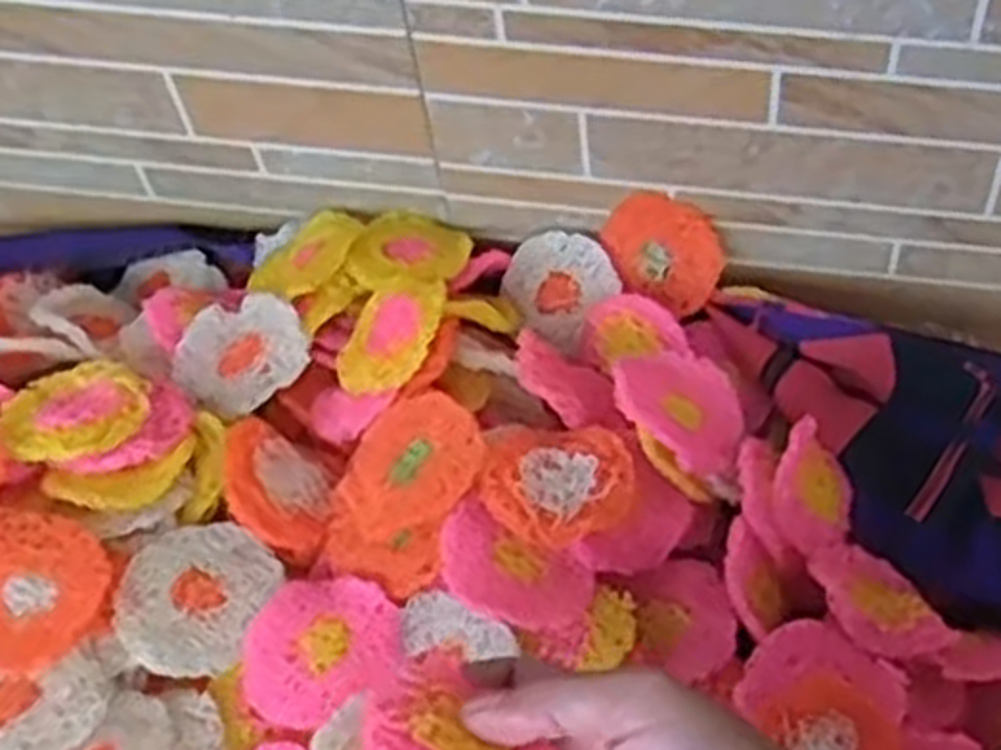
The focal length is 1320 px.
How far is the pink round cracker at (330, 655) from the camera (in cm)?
54.9
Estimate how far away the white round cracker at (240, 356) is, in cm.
63.7
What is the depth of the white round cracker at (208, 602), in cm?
55.3
